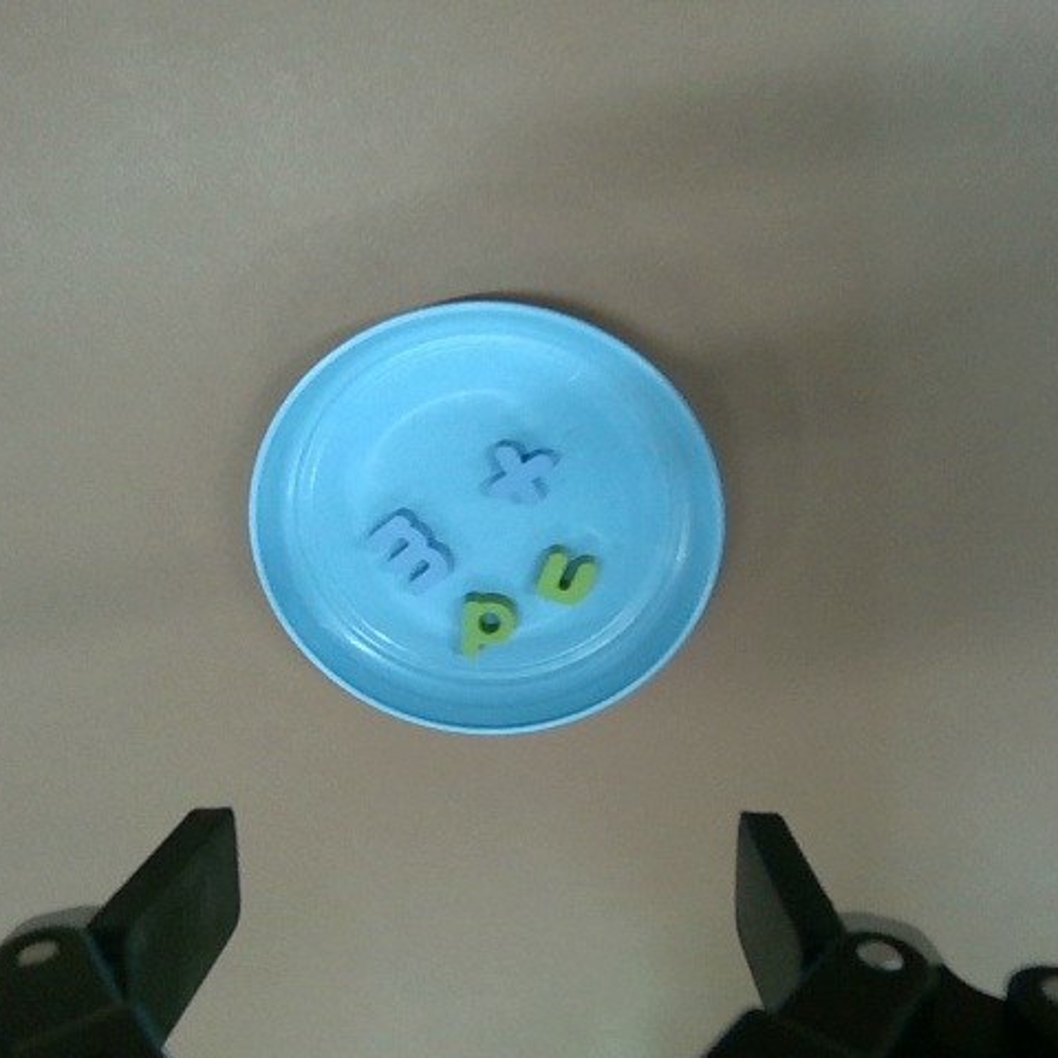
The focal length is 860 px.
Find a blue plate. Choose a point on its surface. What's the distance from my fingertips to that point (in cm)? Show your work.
Where the fingertips would meet: at (486, 861), depth ≈ 16.4 cm
Blue plate: at (486, 505), depth ≈ 37.9 cm
Ahead = object depth - fingertip depth = 37.9 - 16.4 = 21.5 cm
Right of the fingertips ≈ -1.4 cm
Down from the fingertips ≈ -7.7 cm
Distance = √(ahead² + right² + down²) = √(21.5² + (-1.4)² + (-7.7)²) = 22.9 cm
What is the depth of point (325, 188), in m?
0.329
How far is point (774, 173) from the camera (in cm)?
32.9
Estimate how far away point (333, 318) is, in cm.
35.0
